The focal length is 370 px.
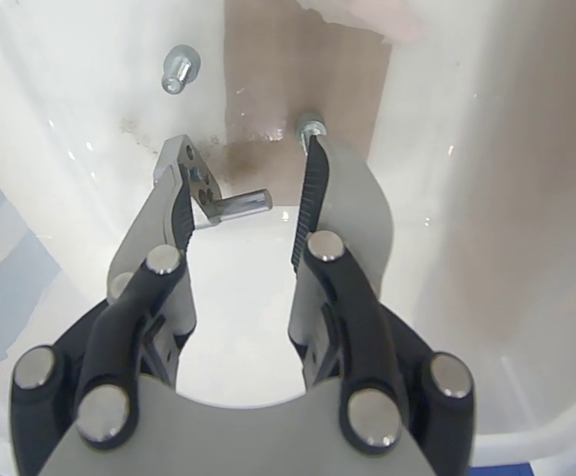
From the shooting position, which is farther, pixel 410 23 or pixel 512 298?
pixel 512 298

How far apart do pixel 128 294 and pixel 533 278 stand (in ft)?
0.48

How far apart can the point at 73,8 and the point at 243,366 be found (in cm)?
29.3

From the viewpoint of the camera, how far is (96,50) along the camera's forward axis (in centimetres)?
11.6

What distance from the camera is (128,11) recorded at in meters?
0.11

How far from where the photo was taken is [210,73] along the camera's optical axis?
0.13 m

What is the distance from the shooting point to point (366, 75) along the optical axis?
5.32 inches

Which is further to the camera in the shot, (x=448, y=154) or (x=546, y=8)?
(x=448, y=154)

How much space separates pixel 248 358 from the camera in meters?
0.32

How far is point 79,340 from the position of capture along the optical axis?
3.06 inches

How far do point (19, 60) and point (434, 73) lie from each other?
15.8cm

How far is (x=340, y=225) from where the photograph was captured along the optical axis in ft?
0.33

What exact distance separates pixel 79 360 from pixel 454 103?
0.15 meters

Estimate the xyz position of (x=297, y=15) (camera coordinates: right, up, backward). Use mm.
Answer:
(6, 75, -116)

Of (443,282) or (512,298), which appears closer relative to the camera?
(512,298)

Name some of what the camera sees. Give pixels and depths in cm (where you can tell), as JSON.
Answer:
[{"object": "clear plastic tray", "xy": [506, 99]}, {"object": "pin", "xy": [247, 203], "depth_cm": 16.1}, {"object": "short bolt", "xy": [180, 70], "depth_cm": 11.8}, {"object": "torn pinkish scrap", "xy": [361, 9], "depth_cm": 11.6}]

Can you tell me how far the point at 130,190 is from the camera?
17.1 cm

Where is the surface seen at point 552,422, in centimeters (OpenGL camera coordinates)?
(8.8, -6.0, -14.3)
